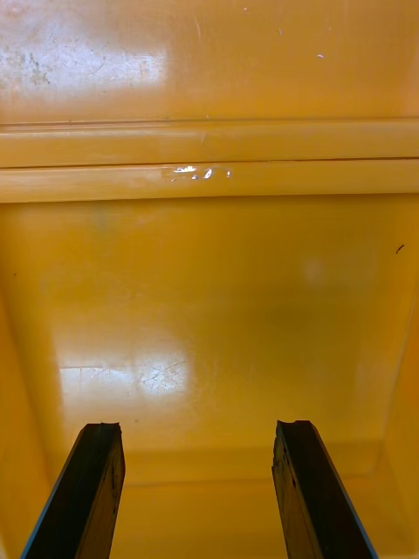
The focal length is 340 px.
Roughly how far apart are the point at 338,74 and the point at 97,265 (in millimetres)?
191

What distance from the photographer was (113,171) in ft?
0.506

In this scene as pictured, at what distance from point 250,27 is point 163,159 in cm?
10.3

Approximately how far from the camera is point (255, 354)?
0.866ft

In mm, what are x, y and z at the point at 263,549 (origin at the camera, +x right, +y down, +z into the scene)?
(50, 225, 274)

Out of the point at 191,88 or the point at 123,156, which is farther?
the point at 191,88

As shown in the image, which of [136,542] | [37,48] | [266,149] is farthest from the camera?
[136,542]

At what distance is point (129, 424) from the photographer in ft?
0.935

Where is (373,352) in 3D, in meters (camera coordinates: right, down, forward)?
(0.134, 0.064, 0.266)

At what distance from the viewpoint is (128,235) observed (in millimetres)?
229

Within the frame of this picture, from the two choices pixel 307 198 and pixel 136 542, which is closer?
pixel 307 198

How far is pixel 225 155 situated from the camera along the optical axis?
0.152m

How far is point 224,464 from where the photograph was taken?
30.3 cm

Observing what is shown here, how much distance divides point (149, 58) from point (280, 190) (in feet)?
0.368

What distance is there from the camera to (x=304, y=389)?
0.277m

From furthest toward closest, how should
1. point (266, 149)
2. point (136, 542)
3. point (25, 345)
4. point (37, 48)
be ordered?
1. point (136, 542)
2. point (25, 345)
3. point (37, 48)
4. point (266, 149)

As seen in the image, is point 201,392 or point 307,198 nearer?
point 307,198

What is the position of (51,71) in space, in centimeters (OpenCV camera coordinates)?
(-8.5, -11.4, 19.4)

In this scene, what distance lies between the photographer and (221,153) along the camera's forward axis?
0.152 meters

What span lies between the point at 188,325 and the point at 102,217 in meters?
0.097

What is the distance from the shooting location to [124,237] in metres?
0.229

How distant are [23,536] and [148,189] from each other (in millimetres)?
298

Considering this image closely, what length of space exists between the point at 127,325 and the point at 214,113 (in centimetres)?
15.5
